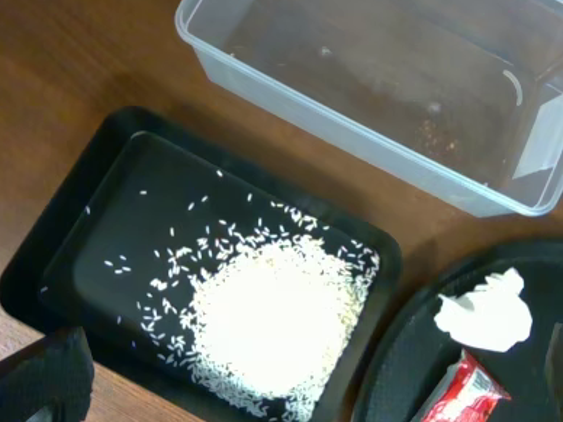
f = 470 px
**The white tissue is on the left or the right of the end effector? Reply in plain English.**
right

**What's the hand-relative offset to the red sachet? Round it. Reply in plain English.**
To get to the red sachet: 11 cm to the right, 27 cm down and 19 cm forward.

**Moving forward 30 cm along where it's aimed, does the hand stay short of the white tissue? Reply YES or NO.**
NO

